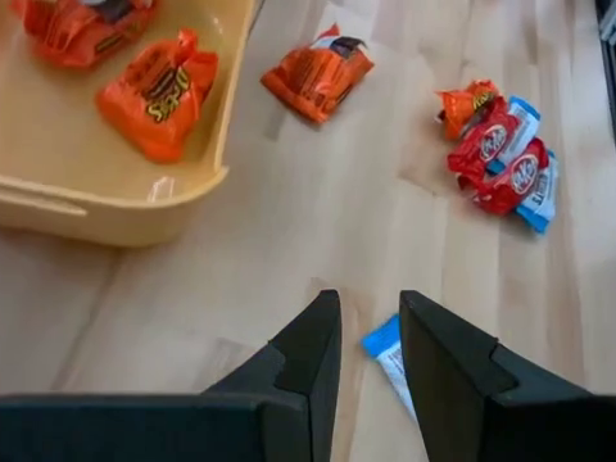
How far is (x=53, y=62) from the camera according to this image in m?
0.228

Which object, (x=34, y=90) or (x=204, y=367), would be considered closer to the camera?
(x=204, y=367)

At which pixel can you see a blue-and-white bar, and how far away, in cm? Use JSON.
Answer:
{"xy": [384, 353], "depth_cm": 23.1}

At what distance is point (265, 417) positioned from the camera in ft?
0.119

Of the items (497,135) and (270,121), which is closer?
(270,121)

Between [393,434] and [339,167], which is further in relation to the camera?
[339,167]

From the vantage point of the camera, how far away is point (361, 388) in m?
0.229

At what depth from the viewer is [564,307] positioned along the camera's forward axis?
0.971 ft

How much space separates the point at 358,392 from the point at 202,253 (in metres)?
0.115

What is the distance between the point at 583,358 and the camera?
0.283 meters

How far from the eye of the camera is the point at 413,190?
29.4 cm

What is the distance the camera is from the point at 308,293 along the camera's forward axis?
9.48 inches

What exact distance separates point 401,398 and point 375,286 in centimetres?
6.6

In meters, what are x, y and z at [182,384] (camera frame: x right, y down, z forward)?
(-0.060, 0.074, 0.203)

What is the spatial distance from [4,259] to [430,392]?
206 millimetres

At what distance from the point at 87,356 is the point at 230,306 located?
0.225ft

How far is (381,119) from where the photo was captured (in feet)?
1.019

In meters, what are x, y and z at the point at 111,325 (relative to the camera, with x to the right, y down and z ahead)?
(-0.094, 0.045, 0.204)
